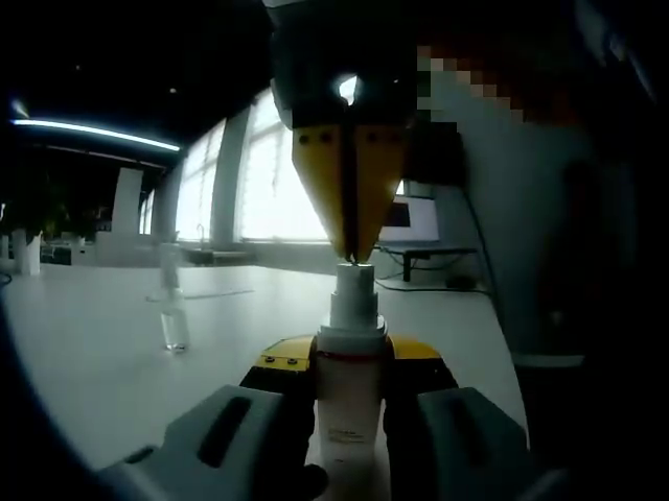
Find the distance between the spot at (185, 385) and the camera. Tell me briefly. Seen from the camera, the spot at (185, 385) lies at a depth of 124 mm.
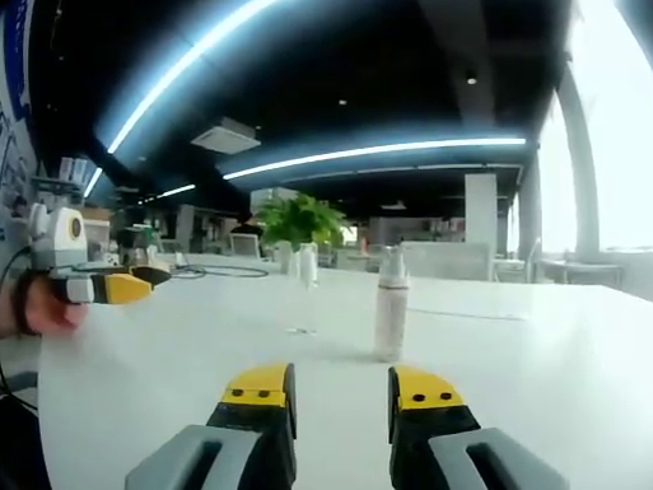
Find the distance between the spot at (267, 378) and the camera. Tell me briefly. Seen from the camera, the spot at (267, 378) lies at a depth of 89 mm.
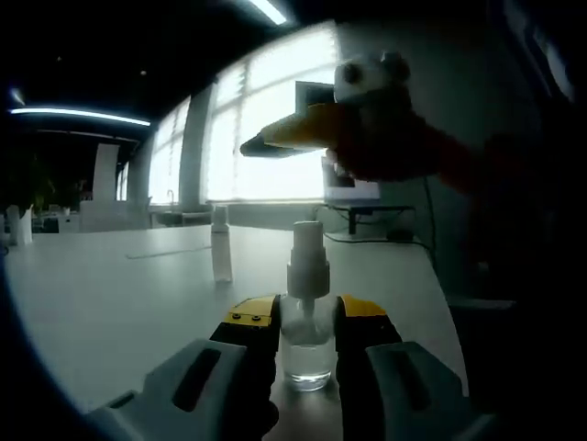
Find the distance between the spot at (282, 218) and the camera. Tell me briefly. Seen from the camera, the spot at (282, 218) lies at a depth of 1516 mm.
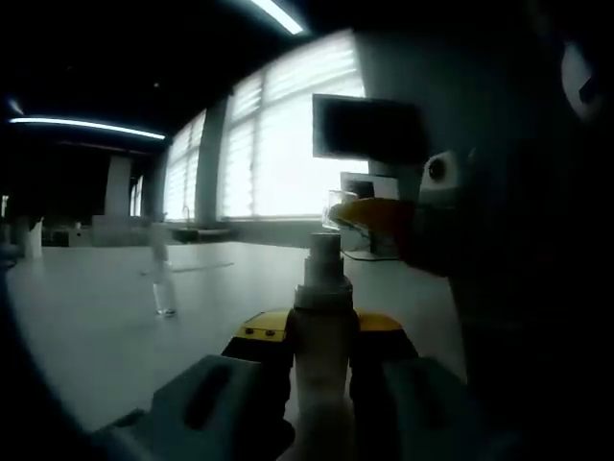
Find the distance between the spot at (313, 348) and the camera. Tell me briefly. Seen from the camera, the spot at (313, 348) lies at a depth of 91 mm.
